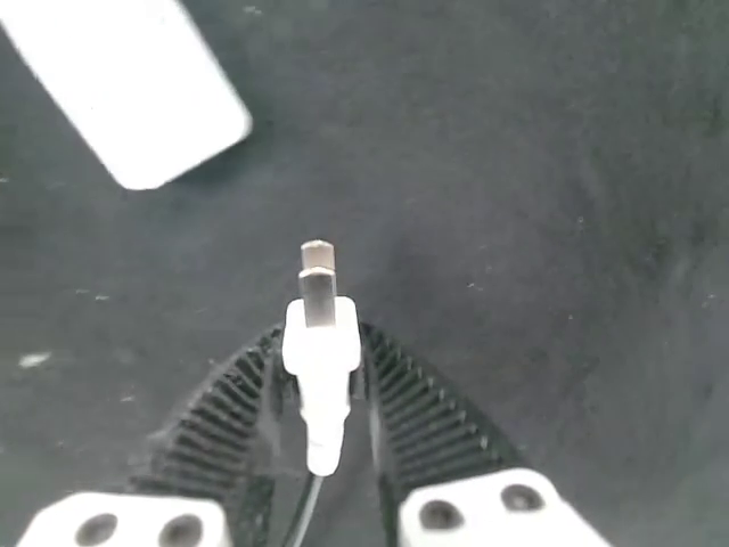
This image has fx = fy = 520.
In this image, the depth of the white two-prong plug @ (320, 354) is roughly 11.4 cm.
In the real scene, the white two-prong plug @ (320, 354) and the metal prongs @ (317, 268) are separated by 1.9 cm, point to point.
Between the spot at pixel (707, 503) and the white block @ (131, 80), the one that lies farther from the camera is the spot at pixel (707, 503).
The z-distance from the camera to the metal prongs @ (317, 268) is 11.3 cm.
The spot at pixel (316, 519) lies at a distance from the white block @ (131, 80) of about 15.2 cm.
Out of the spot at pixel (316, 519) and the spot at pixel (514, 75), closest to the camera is the spot at pixel (514, 75).
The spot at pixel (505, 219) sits 15.7 cm from the camera.
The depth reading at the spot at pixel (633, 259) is 16.9 cm.
